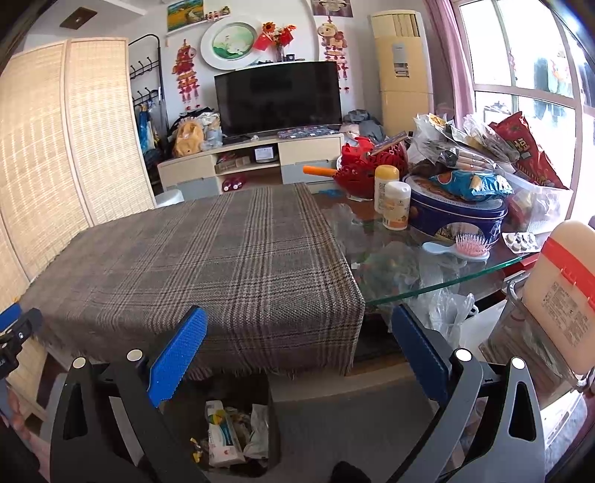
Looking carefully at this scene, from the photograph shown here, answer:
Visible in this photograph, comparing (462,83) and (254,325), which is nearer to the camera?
(254,325)

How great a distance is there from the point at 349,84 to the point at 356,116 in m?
0.403

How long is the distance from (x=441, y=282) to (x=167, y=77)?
2573 mm

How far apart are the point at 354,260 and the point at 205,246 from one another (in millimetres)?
277

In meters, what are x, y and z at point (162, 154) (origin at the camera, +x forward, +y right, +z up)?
(1.780, -1.276, 0.851)

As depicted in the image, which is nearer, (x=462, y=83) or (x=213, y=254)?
(x=213, y=254)

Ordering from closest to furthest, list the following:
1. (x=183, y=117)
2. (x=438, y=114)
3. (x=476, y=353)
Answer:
(x=476, y=353) < (x=438, y=114) < (x=183, y=117)

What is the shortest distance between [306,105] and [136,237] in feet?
5.842

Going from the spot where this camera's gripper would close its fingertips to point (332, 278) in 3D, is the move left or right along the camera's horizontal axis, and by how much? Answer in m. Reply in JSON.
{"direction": "right", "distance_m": 0.047}

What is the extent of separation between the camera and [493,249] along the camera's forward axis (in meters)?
0.309

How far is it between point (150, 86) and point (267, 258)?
95.46 inches

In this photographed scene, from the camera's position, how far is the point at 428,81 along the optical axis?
48.65 inches

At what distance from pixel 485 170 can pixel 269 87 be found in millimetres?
1873

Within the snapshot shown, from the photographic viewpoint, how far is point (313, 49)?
61.20 inches

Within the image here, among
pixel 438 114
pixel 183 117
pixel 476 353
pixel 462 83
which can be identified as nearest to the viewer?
pixel 476 353

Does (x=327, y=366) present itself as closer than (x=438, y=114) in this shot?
Yes

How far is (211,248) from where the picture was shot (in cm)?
41.0

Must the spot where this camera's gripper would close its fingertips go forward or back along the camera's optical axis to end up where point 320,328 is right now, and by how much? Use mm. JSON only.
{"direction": "forward", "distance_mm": 143}

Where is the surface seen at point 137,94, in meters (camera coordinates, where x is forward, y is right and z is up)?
(1.526, -1.627, 1.523)

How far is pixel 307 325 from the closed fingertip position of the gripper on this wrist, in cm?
15.2

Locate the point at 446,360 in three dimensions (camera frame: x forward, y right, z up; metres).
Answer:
(0.062, 0.054, -0.042)

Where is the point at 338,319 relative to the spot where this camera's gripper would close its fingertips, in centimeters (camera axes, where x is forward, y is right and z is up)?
(13.8, 5.0, -5.6)

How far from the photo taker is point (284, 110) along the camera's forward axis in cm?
174.3

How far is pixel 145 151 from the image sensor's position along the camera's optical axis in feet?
5.719

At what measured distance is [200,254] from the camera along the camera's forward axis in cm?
39.7

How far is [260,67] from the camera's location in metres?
1.518

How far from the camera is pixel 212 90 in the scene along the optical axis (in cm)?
169.5
